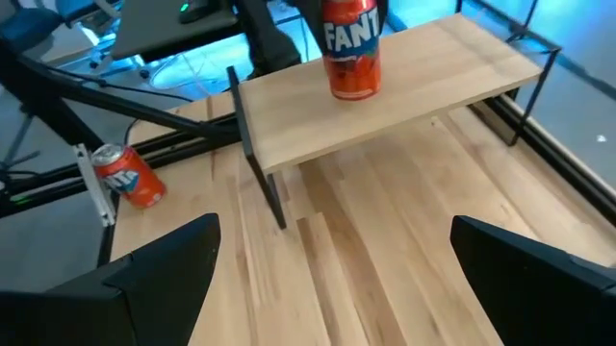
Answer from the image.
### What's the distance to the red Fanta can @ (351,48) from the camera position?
0.348 m

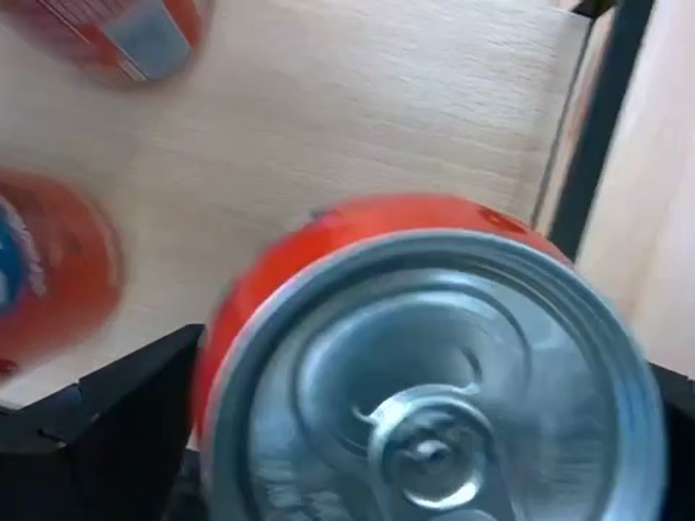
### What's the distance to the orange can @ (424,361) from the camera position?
0.070 m

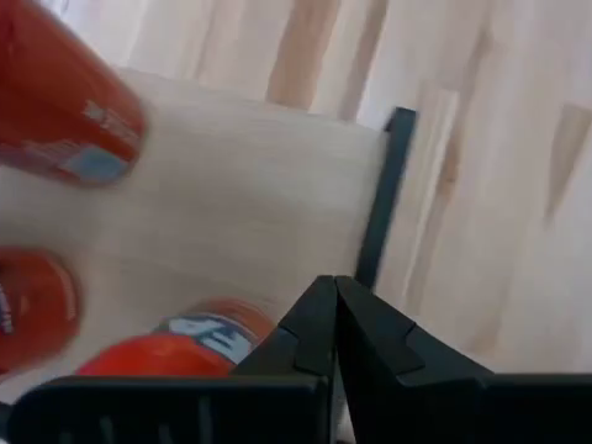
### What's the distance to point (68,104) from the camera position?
0.149 m

